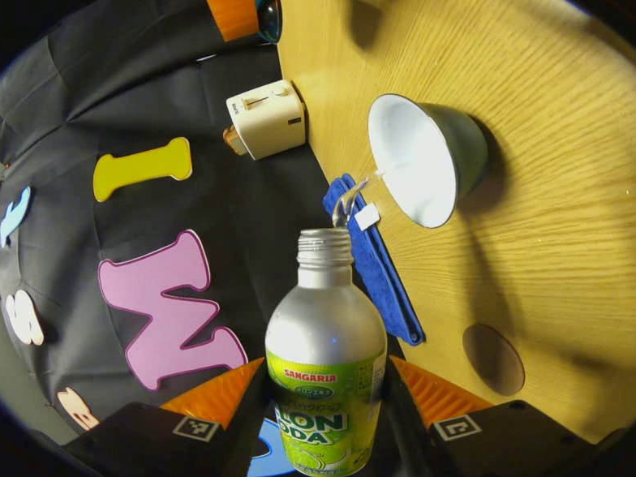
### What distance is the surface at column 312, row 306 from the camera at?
10.3cm

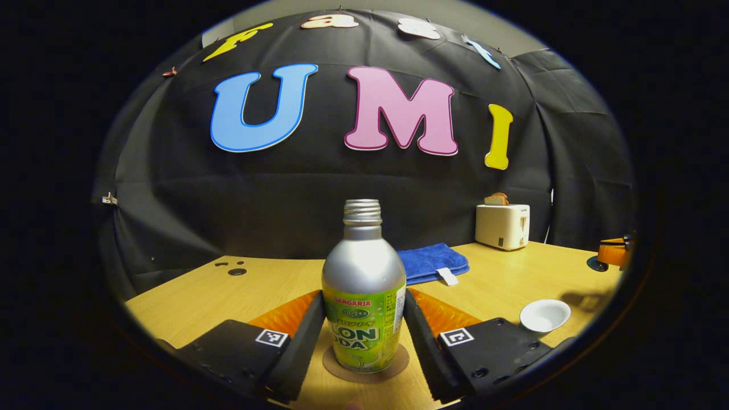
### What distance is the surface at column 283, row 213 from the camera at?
37.9cm

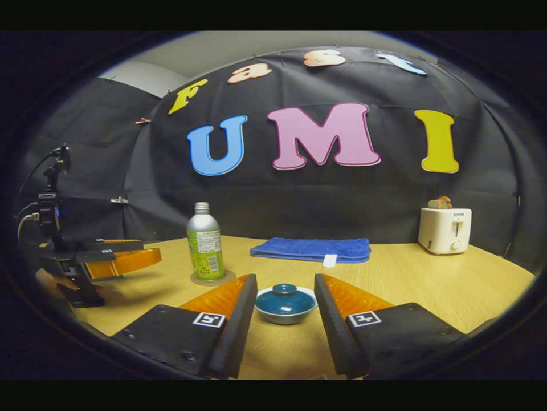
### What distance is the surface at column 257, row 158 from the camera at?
65.0cm

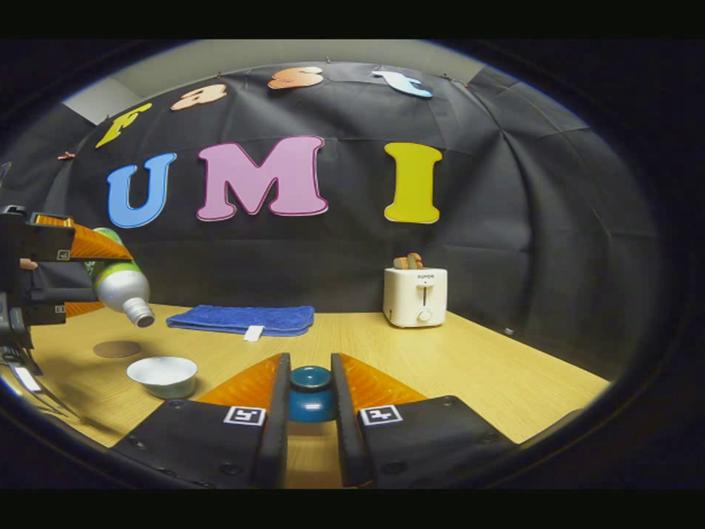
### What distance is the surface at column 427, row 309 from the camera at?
45.1cm

